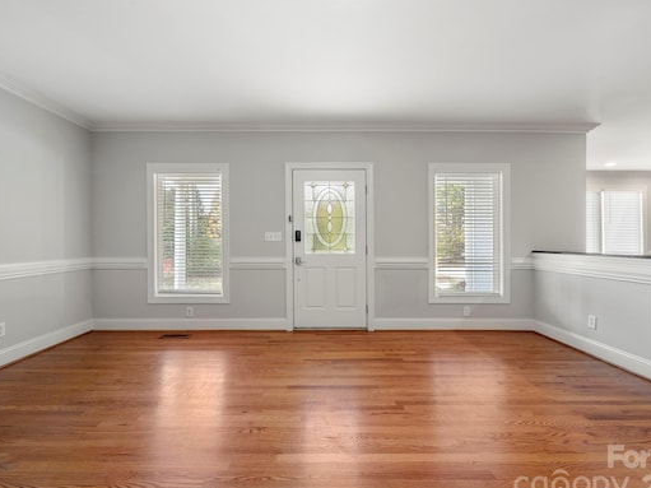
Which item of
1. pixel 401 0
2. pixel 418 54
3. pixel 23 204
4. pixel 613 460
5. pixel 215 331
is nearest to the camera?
pixel 613 460

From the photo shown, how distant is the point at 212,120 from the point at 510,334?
458cm

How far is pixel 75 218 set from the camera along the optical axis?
15.8ft

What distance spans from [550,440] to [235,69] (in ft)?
11.8

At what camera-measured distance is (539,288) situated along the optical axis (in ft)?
16.3

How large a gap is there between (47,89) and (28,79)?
9.6 inches

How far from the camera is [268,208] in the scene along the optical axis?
5.11 meters

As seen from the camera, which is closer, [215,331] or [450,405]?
[450,405]

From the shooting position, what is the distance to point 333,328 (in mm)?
5115

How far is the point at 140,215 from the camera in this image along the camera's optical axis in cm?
511

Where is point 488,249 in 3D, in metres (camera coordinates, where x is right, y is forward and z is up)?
(2.15, 5.13, -0.07)

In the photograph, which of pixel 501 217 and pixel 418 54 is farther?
pixel 501 217

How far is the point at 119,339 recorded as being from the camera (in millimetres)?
4682

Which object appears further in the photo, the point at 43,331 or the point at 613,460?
the point at 43,331

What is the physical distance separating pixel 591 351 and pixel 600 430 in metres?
1.90

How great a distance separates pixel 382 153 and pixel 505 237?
1943 mm

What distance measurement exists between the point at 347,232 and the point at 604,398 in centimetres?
315

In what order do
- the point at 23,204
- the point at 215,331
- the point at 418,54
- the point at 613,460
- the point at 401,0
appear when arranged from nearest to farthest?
1. the point at 613,460
2. the point at 401,0
3. the point at 418,54
4. the point at 23,204
5. the point at 215,331

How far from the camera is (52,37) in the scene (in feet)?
9.66

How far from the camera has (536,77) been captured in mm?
3580

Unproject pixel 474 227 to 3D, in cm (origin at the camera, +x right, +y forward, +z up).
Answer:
(197, 513, 22)

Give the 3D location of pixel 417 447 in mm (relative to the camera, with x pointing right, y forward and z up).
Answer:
(517, 2182, -1147)

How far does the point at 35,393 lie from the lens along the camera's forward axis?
3067 millimetres
